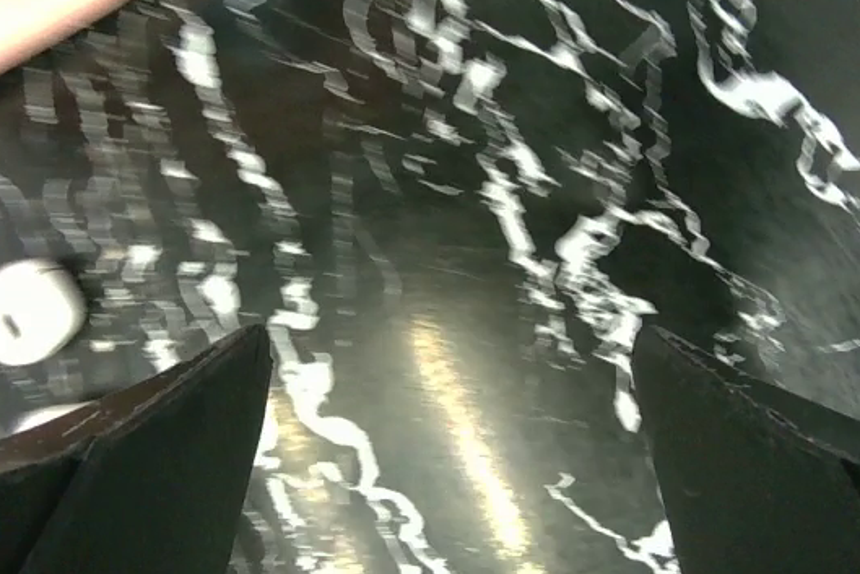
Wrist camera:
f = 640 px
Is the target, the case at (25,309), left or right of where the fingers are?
Left
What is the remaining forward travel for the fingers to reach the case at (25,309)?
Approximately 100 millimetres
